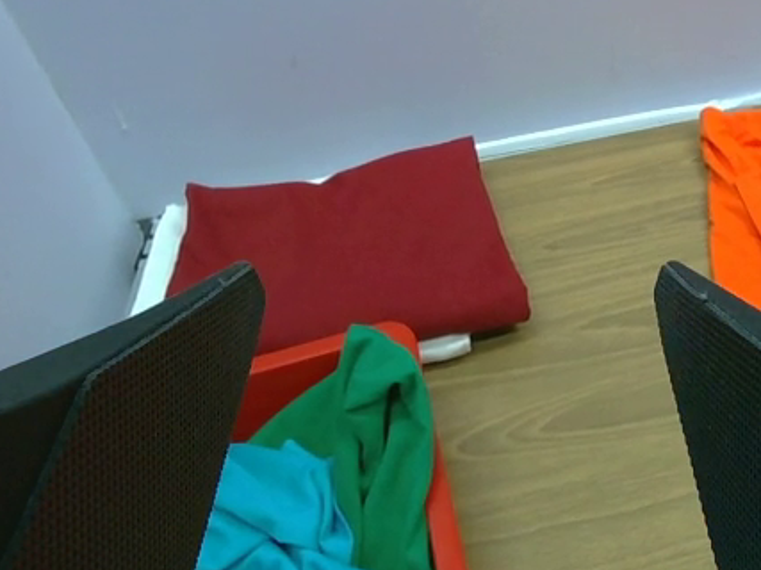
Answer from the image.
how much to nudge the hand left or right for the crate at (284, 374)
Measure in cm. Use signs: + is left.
+11.6
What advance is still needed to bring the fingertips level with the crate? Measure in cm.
10.7
